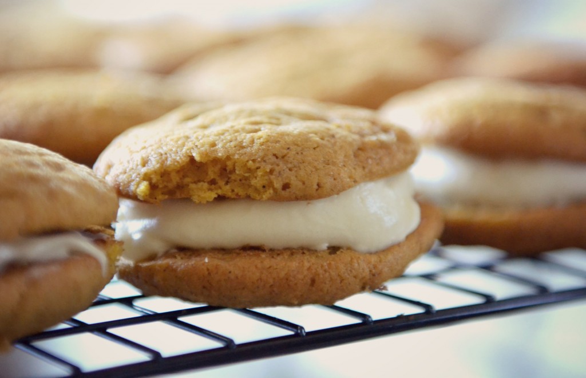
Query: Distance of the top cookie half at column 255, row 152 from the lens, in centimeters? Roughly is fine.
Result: 20 cm
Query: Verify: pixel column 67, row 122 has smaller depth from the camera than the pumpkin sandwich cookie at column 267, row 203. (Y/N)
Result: N
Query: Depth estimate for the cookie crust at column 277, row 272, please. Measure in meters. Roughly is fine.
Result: 0.21 m
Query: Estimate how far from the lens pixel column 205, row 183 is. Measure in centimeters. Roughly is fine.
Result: 21 cm
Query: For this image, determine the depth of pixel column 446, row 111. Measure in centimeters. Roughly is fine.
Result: 27 cm
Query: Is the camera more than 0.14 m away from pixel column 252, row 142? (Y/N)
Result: Y
